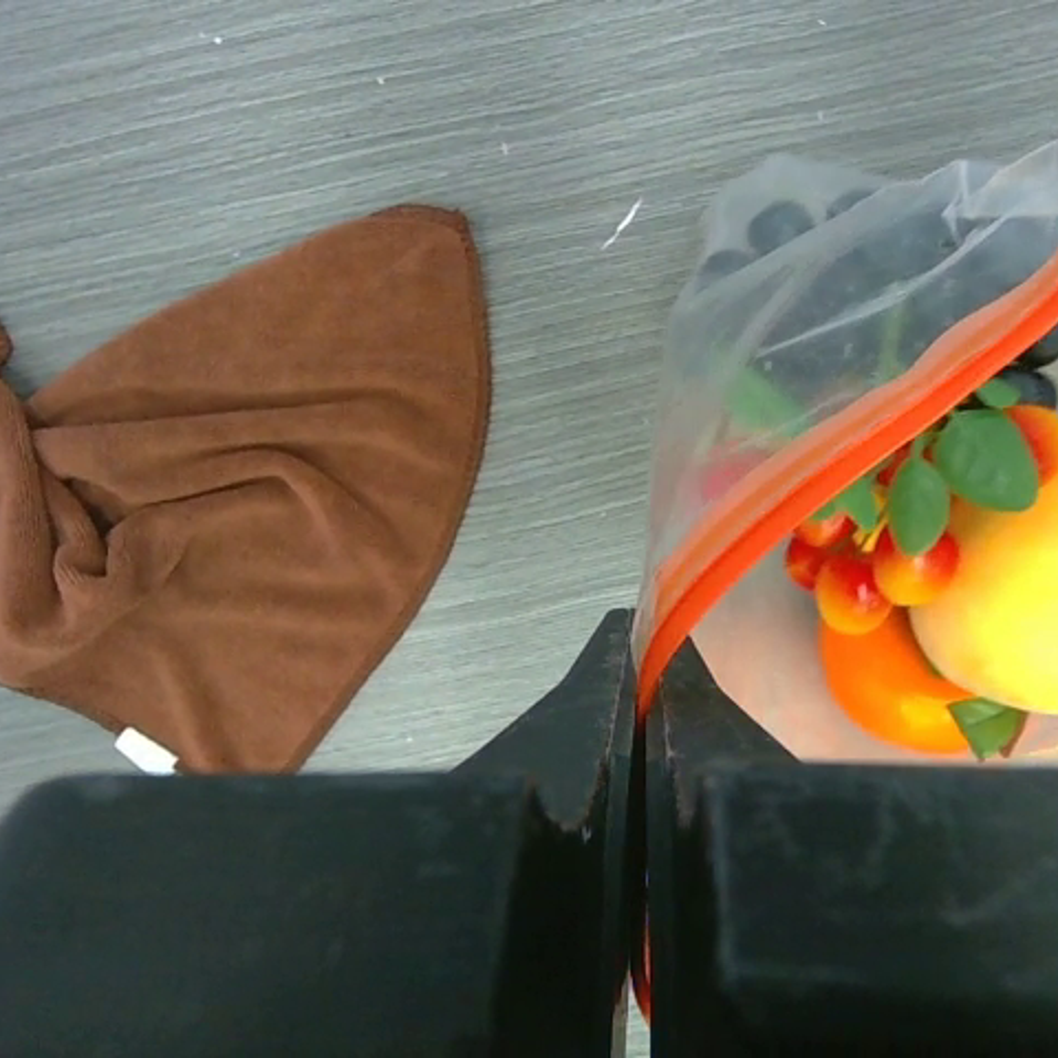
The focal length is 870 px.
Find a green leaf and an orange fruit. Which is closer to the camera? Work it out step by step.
Green leaf: pixel (981, 452), depth ≈ 21.5 cm
Orange fruit: pixel (882, 682), depth ≈ 28.5 cm
Comparison: 21.5 < 28.5
Closer: green leaf
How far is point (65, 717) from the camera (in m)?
0.367
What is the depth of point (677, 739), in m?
0.091
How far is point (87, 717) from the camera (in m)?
0.367
